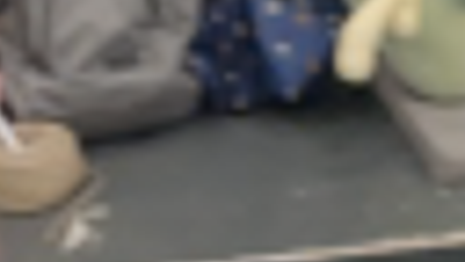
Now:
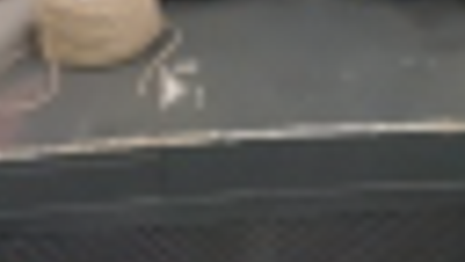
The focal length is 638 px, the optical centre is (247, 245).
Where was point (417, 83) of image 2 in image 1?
[301, 212]
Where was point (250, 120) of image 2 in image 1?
[132, 259]
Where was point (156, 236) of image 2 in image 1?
out of view
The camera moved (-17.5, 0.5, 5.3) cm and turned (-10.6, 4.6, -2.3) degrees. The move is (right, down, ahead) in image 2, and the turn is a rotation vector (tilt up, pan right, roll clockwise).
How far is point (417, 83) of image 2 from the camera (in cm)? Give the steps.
Match in image 1: (301, 212)
Lens distortion: too large to triangulate
Depth ≈ 65.0 cm
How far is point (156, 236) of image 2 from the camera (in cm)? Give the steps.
Match in image 1: out of view, so can't triangulate
Depth ≈ 61.7 cm
